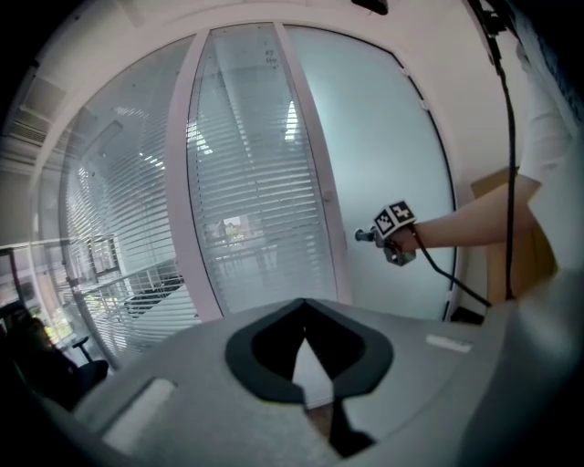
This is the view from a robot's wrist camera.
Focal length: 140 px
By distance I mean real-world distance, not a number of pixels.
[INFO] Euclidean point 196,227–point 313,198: 34.5 centimeters.
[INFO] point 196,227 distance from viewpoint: 33.6 centimeters.
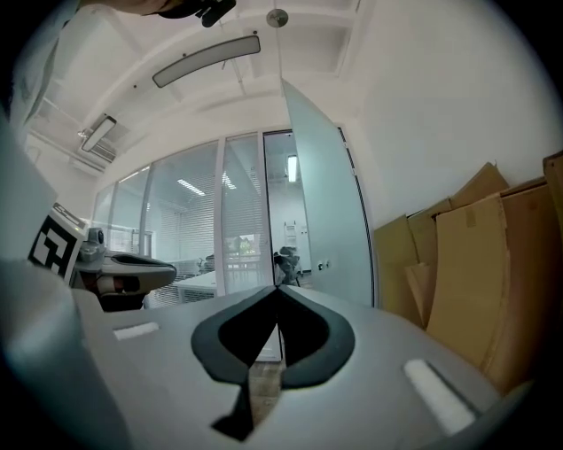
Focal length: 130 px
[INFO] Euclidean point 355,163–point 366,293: 118.5 centimeters.
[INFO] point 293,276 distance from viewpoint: 206.8 centimeters.
